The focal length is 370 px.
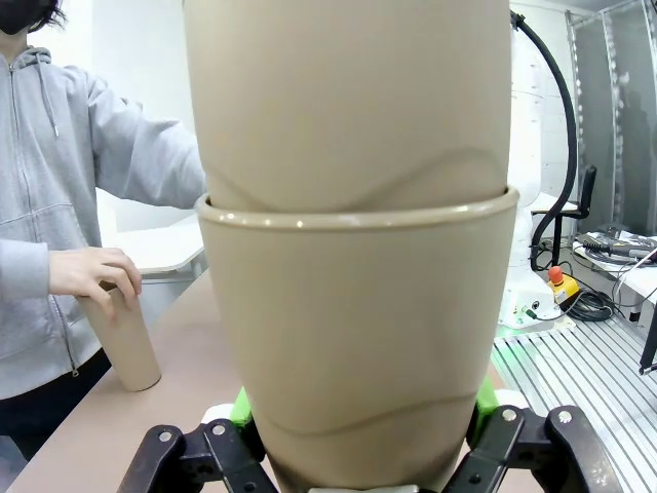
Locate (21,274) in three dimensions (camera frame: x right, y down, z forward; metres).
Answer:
(-0.369, 0.025, 0.336)

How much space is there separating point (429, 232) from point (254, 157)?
0.033m

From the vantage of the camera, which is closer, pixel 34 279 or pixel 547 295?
pixel 34 279

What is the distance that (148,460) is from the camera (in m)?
0.077

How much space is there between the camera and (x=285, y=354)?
7.4 centimetres

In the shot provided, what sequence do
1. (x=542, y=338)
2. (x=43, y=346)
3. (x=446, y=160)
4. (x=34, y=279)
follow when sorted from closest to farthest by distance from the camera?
(x=446, y=160) < (x=34, y=279) < (x=43, y=346) < (x=542, y=338)

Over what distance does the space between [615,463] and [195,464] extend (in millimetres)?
618

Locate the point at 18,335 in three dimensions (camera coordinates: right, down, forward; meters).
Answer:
(-0.501, 0.131, 0.439)

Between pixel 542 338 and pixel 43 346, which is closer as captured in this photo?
pixel 43 346

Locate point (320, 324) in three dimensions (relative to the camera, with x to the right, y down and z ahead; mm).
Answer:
(-2, 13, 68)

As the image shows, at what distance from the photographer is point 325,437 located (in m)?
0.081

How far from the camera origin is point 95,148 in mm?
584

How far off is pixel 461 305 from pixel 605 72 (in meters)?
4.297

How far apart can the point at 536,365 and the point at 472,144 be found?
77.1cm

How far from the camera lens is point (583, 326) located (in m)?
0.772

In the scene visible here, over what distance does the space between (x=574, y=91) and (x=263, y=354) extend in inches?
184.67

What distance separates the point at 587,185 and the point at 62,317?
2697 mm

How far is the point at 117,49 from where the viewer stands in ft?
5.884

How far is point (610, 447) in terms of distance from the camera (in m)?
0.414

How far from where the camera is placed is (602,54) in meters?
2.700

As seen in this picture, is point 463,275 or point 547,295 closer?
point 463,275

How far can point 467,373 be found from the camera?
81 millimetres

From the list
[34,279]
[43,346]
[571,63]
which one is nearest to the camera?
[34,279]
